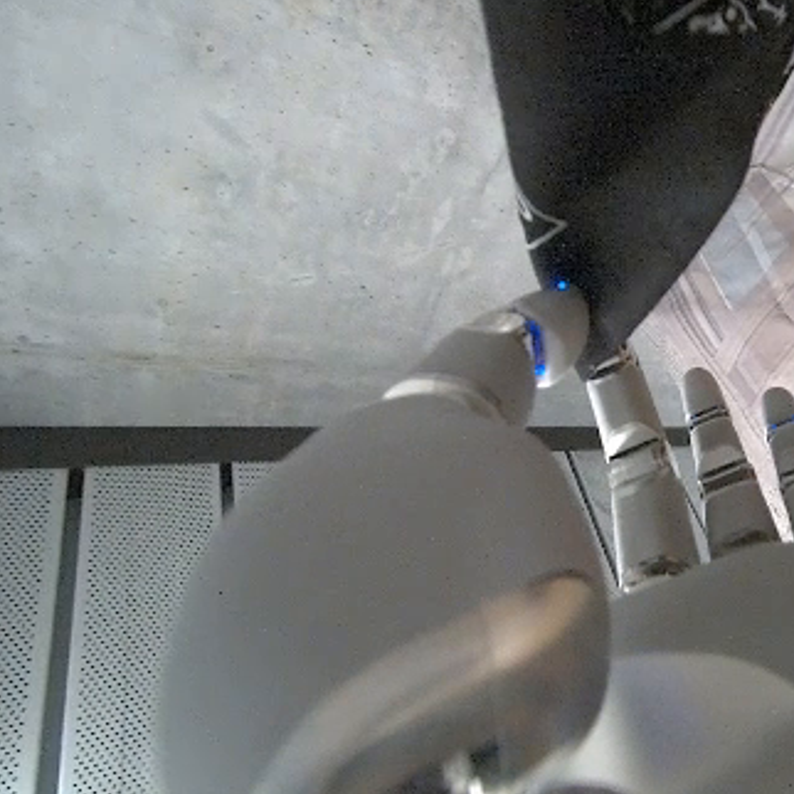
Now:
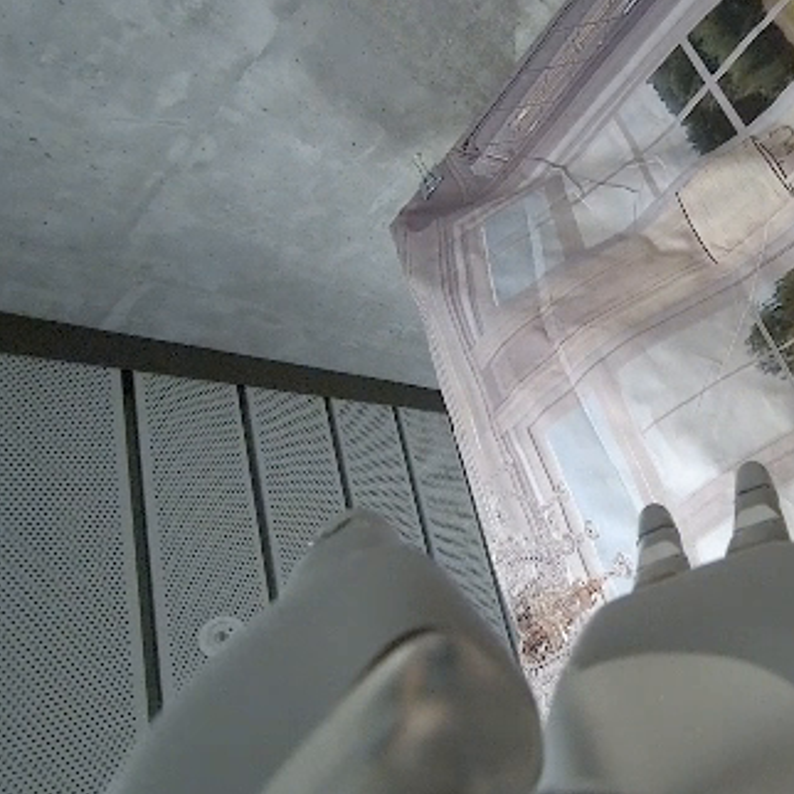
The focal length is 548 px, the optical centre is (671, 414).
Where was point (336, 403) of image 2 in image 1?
[575, 454]
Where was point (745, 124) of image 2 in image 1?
out of view
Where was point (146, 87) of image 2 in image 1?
[426, 221]
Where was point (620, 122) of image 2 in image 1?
out of view
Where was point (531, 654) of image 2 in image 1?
out of view
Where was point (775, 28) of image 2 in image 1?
out of view
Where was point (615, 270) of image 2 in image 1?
out of view
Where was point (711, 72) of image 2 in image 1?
out of view
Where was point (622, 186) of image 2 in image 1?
out of view
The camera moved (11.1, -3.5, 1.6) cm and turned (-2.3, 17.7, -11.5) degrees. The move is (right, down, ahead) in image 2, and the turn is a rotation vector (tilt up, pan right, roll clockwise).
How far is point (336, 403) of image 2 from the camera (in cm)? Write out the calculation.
Same point in image 1: (575, 454)
Lens distortion: small
With the camera's turn undone = (575, 454) rotated by (2.3, -17.7, 11.5) degrees = (381, 395)
Parallax in x = 381 - 336 = 45 px
Pixels from centre = 381 - 671 = -290 px
Depth = (focal length * move right - pixels from centre * move ahead) / parallax = (548 * 11.1 - (-290) * 1.6) / 45 = (6082.8 - (-464)) / 45 = 6546.8 / 45 = 145.5 cm
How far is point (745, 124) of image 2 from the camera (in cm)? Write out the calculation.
Same point in image 1: out of view, so can't triangulate
Estimated depth ≈ 65.5 cm
